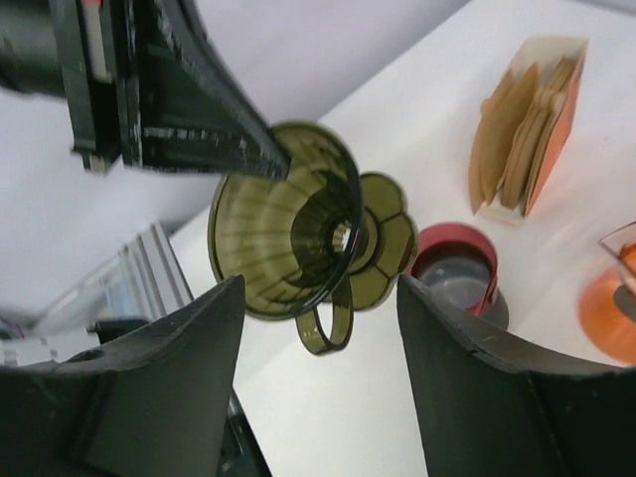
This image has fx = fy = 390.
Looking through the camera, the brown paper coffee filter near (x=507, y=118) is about 396mm away.
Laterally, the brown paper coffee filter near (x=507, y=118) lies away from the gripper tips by 191mm to the right.
